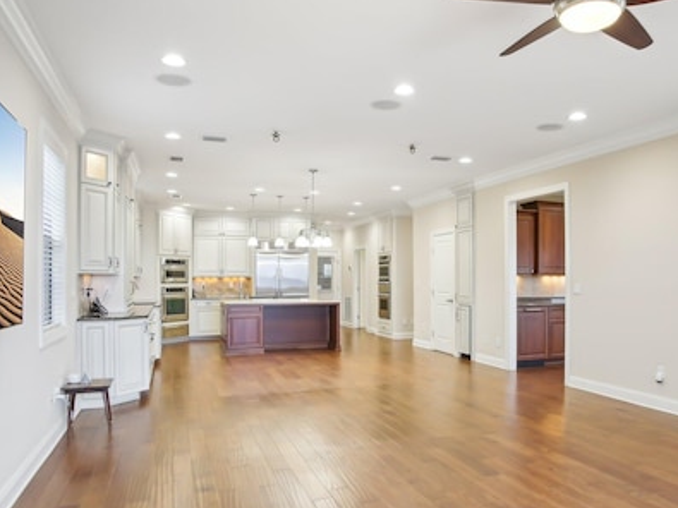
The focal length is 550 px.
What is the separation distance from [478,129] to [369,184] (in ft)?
11.3

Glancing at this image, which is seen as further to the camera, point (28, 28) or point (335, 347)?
point (335, 347)

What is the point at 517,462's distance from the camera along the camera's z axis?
3.71 metres

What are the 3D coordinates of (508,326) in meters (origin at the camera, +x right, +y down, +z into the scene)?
(2.43, 1.04, 7.62)

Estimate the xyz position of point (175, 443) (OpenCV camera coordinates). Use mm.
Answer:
(-1264, 1495, 4403)

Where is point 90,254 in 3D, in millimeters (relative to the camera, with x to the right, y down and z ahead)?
(-2423, 25, 5736)

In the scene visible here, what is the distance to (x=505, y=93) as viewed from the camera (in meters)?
4.59

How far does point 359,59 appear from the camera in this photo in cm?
399

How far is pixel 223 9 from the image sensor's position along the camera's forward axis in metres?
3.37

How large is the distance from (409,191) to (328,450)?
6.35 m

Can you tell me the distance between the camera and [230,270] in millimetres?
12595

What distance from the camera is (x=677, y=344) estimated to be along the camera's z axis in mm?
4992

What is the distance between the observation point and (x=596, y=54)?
3733mm

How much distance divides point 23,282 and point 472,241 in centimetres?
642

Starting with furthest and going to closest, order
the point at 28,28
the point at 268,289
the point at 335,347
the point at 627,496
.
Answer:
the point at 268,289, the point at 335,347, the point at 28,28, the point at 627,496

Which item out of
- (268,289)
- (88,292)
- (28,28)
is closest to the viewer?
(28,28)

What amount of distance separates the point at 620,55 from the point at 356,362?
5898mm

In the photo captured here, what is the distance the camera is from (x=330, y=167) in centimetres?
770

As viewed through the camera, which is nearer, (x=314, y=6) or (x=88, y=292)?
(x=314, y=6)

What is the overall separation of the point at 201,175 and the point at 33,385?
506 centimetres

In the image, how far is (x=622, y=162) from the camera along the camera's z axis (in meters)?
5.77

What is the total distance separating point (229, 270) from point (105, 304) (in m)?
6.19
